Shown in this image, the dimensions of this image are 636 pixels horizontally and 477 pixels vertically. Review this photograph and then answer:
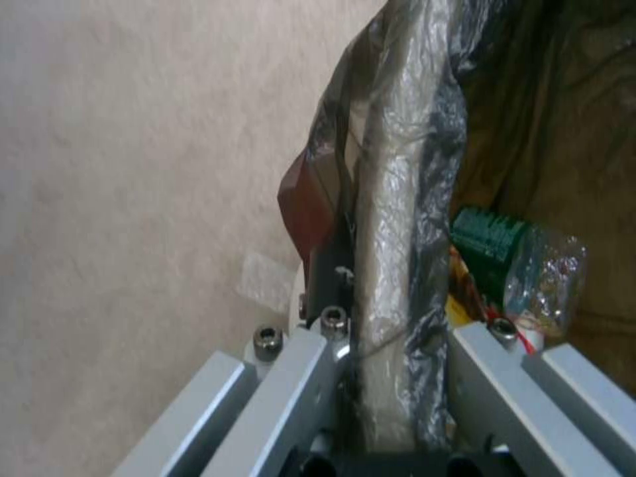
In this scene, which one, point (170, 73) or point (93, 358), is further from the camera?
point (170, 73)

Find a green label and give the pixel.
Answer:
[494, 242]

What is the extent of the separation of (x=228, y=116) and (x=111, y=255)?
22.4cm

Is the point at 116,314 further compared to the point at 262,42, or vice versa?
the point at 262,42

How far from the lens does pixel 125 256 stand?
42.6 cm

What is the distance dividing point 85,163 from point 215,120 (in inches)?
7.47

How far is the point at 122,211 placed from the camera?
44.3cm

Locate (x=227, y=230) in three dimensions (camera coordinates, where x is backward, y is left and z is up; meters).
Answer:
(-0.448, 0.125, 0.011)

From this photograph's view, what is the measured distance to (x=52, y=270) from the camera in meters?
0.414

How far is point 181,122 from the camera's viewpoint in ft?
1.605

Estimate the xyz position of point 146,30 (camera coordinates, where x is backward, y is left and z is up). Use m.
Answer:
(-0.535, 0.289, 0.267)

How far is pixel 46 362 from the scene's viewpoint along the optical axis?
38.5 cm

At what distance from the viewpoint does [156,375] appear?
0.387m

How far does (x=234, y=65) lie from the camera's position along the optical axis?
1.741 feet

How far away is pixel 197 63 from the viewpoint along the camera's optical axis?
0.524 metres

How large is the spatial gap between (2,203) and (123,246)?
0.175 m

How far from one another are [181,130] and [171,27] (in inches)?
6.42
